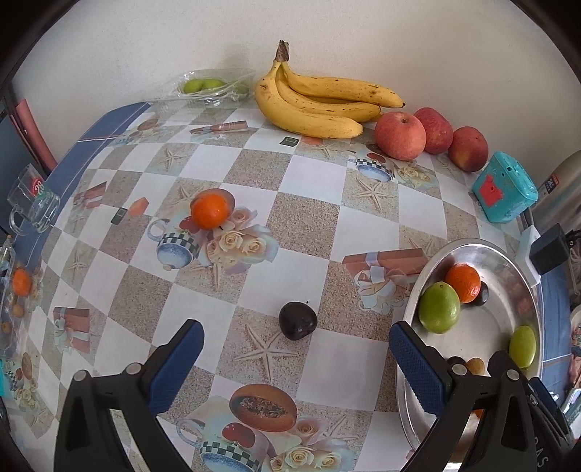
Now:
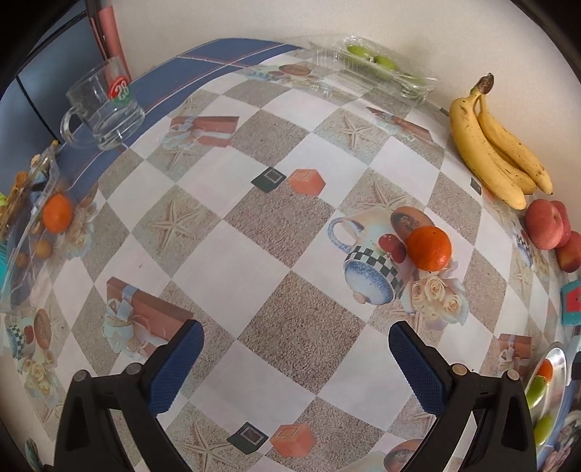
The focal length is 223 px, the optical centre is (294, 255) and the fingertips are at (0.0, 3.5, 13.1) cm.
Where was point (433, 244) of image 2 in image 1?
[200, 207]
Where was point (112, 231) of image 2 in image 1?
[51, 281]
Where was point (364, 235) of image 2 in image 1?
[169, 224]
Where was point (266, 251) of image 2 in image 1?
[117, 259]
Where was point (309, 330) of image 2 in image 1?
[139, 298]
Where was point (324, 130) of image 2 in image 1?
[151, 166]
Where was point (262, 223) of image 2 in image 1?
[115, 243]
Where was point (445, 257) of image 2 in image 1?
[220, 212]
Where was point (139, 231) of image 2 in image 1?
[63, 274]
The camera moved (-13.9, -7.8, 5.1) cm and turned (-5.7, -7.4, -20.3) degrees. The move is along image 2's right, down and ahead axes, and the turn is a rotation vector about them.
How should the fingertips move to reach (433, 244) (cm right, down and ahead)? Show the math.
Same point in image 1: (200, 207)
Lens distortion: too large to triangulate
Depth by eye ≈ 13.9 cm
Right of the camera ≈ 10.1 cm
Down from the camera ≈ -0.8 cm
From the fingertips = (right, down, depth) - fingertips = (10.1, -0.8, 13.9) - (0.0, 3.5, 13.1) = (10.1, -4.3, 0.8) cm
Between the fingers? no
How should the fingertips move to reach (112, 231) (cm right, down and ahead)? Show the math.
Same point in image 1: (51, 281)
Lens distortion: too large to triangulate
Depth by eye ≈ 16.0 cm
Right of the camera ≈ -17.5 cm
Down from the camera ≈ -2.3 cm
From the fingertips = (right, down, depth) - fingertips = (-17.5, -2.3, 16.0) - (0.0, 3.5, 13.1) = (-17.5, -5.8, 2.9) cm
Between the fingers? no
